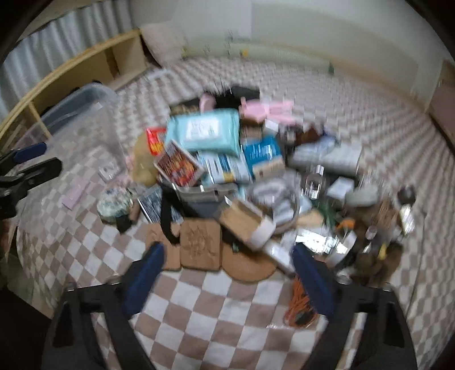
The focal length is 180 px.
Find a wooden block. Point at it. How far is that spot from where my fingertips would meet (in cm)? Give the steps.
Where the fingertips would meet: pixel (229, 244), depth: about 12.9 cm
Wooden block: pixel (199, 235), depth: about 24.4 cm
Ahead = object depth - fingertip depth = 24.4 - 12.9 = 11.5 cm
Right of the fingertips: about -4.1 cm
Down from the fingertips: about 2.1 cm
Total distance = sqrt(ahead^2 + right^2 + down^2) = sqrt(11.5^2 + (-4.1)^2 + 2.1^2) = 12.4 cm
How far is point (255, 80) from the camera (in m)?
0.603
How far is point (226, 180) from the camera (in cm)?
27.9
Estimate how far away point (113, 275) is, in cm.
23.4
